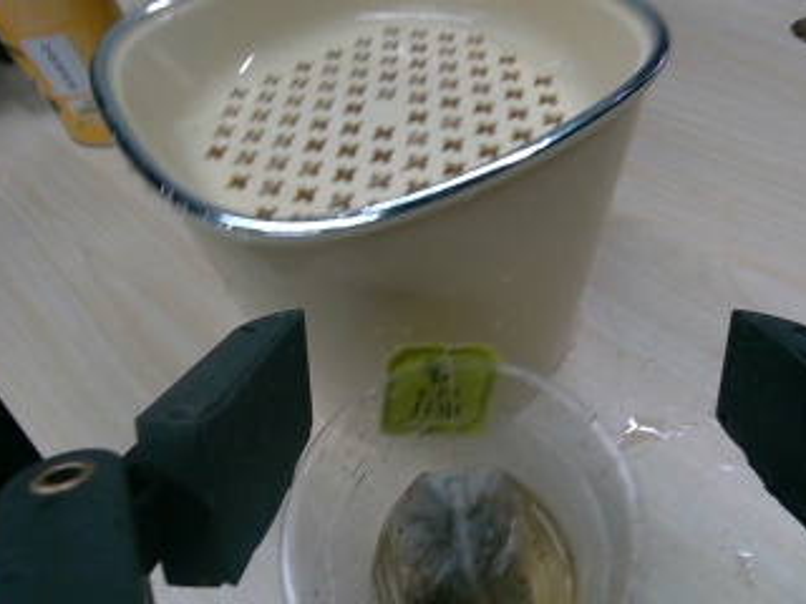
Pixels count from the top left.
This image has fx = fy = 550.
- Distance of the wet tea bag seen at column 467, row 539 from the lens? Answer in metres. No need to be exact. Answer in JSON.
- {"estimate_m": 0.15}
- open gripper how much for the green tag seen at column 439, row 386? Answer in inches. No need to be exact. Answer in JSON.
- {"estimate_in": 1}
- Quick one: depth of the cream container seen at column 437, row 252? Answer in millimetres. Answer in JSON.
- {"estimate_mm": 128}
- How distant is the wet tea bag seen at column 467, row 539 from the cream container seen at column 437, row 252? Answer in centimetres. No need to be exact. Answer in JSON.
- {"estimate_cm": 8}
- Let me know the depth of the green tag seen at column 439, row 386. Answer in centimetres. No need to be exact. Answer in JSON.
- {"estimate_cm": 13}
